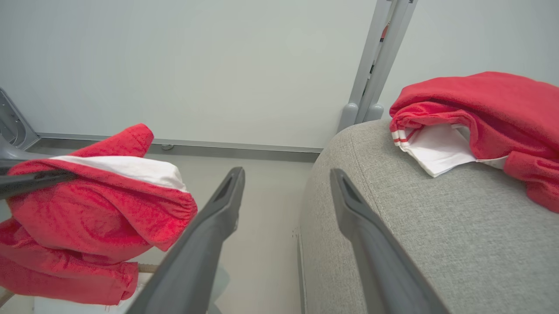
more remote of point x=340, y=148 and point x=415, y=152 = point x=340, y=148
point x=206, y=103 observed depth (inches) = 22
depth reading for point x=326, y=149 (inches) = 13
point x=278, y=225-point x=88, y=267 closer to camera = point x=88, y=267
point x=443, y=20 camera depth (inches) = 17
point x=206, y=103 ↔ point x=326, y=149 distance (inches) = 15
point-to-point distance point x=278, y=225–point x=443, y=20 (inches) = 23
